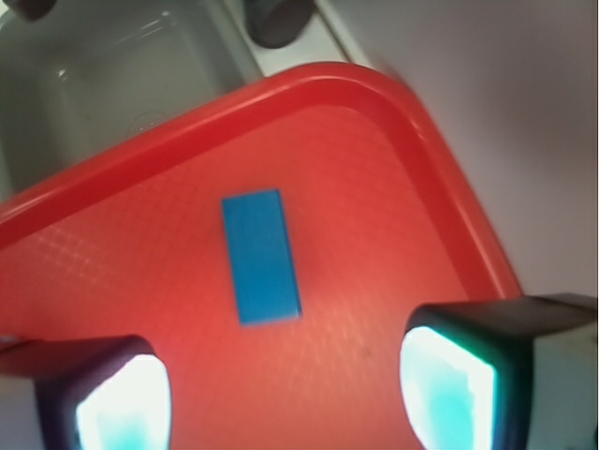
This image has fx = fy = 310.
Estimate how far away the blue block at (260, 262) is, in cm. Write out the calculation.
True size ≈ 6.2 cm
Opposite edges: (249, 194), (271, 321)
Size in pixels = √((271 − 249)² + (321 − 194)²) = 129 px
Depth = focal length × true size ÷ size in pixels = 310 × 6.2 ÷ 129 = 14.9 cm
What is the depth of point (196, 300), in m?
0.158
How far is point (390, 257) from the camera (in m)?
0.162
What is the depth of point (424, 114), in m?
0.167
